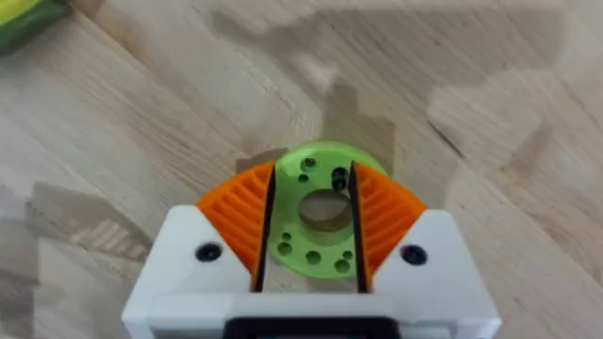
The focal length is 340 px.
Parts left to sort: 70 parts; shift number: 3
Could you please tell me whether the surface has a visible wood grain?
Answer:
Yes, the surface has a visible wood grain.
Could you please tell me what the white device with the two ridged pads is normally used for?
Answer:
Gripping and picking up objects
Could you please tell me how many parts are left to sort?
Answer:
70 parts
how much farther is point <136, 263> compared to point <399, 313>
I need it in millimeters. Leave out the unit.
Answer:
156
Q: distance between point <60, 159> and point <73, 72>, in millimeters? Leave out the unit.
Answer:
62
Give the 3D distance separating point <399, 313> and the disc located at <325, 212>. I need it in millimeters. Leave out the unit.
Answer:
129
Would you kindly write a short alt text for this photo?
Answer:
A gripper reaches over a round part with holes on a wooden surface.
